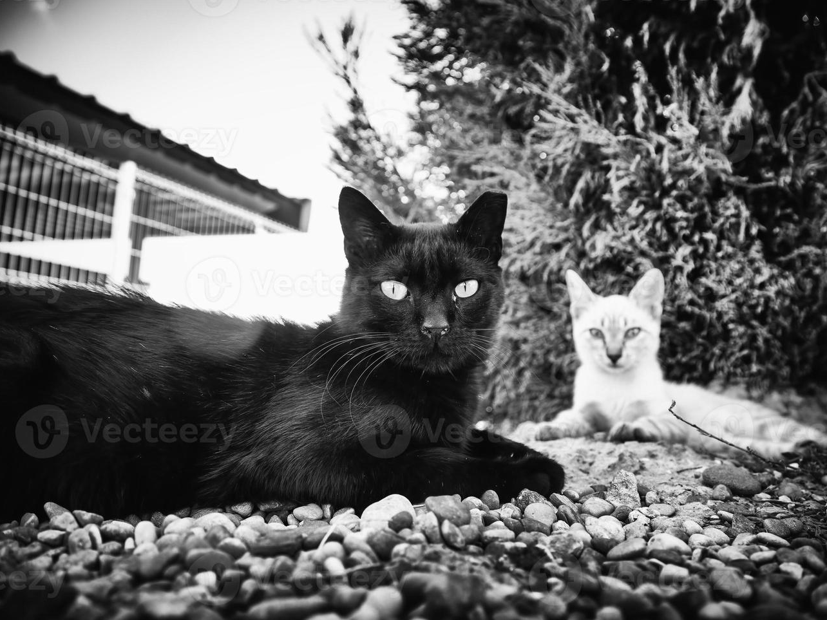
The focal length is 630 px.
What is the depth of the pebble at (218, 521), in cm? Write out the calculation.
Edge pixels: (195, 520), (236, 525)
Actual size ~ 2.4 cm
Size in the image = sqrt((236 - 195)**2 + (525 - 520)**2) = 41 px
Distance from the camera = focal length * actual size / size in the image = 630 * 2.4 / 41 = 36.9 cm
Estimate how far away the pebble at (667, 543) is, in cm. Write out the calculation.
Edge pixels: (647, 546), (691, 549)
Actual size ~ 2.4 cm
Size in the image = sqrt((691 - 647)**2 + (549 - 546)**2) = 44 px
Distance from the camera = focal length * actual size / size in the image = 630 * 2.4 / 44 = 34.4 cm
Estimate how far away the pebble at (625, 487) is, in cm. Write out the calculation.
Edge pixels: (623, 469), (623, 505)
Actual size ~ 2.5 cm
Size in the image = 505 - 469 = 36 px
Distance from the camera = focal length * actual size / size in the image = 630 * 2.5 / 36 = 43.8 cm
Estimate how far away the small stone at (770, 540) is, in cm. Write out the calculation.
Edge pixels: (757, 533), (788, 546)
Actual size ~ 2.0 cm
Size in the image = sqrt((788 - 757)**2 + (546 - 533)**2) = 34 px
Distance from the camera = focal length * actual size / size in the image = 630 * 2.0 / 34 = 37.1 cm
